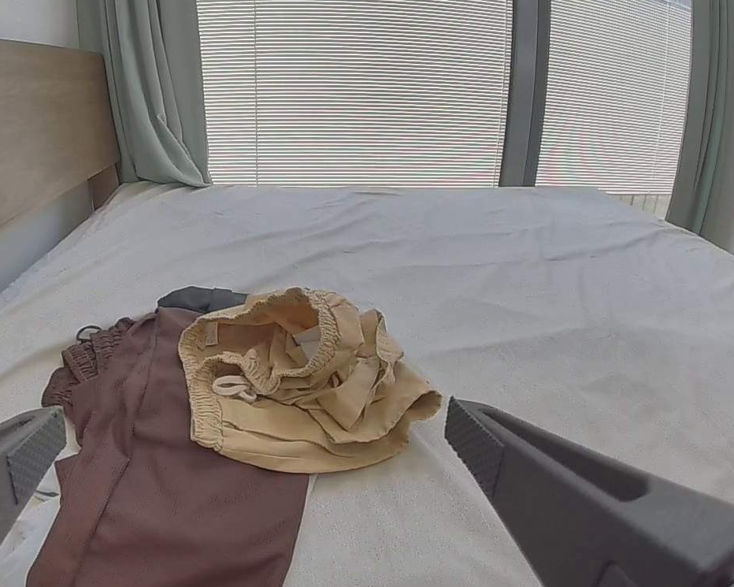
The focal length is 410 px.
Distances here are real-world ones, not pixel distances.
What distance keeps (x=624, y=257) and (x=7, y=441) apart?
1230 mm

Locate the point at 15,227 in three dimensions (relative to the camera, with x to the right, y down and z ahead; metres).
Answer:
(-0.722, -0.110, 0.636)

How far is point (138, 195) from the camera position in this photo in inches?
42.60

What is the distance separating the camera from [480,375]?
23.33 inches

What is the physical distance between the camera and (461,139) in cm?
163.5

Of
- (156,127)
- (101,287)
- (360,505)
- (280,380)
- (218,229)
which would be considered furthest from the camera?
(156,127)

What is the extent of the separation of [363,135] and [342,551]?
141.0 centimetres

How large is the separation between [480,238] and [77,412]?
0.958 meters

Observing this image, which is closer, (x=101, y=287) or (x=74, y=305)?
(x=74, y=305)

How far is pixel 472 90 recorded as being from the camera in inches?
61.10

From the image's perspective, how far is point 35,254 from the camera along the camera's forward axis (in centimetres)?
73.1

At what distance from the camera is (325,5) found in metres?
1.223

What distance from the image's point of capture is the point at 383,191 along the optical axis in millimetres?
1411

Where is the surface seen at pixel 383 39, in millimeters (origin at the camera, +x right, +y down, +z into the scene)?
(103, -923, 1347)

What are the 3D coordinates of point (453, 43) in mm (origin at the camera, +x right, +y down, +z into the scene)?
(387, -945, 1440)

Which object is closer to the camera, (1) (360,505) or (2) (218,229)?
(1) (360,505)

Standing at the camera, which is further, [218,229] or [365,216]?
[365,216]

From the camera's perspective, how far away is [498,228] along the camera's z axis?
116.2cm

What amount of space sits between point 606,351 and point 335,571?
21.09 inches

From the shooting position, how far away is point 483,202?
1.389 meters

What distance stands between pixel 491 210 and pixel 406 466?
1.028m

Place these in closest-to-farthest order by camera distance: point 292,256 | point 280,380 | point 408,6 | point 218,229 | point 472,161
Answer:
point 280,380 → point 292,256 → point 218,229 → point 408,6 → point 472,161

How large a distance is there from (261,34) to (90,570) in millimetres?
1484
